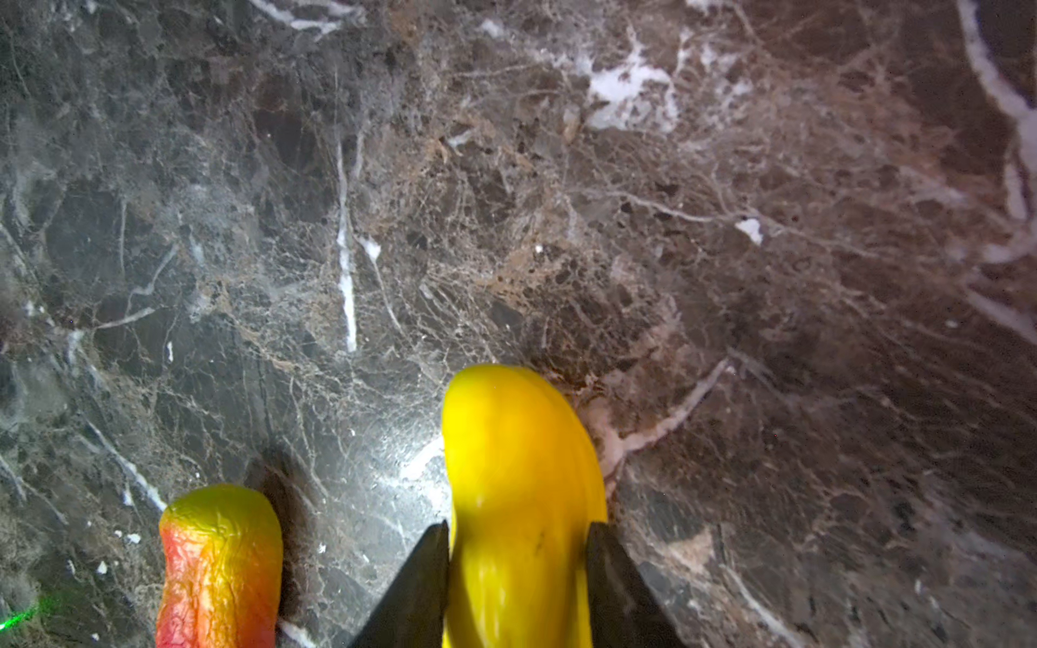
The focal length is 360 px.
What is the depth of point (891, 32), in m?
0.109
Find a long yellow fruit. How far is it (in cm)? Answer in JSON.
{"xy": [524, 473], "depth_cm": 8.4}
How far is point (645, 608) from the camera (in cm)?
6.5
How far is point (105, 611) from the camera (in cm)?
19.7
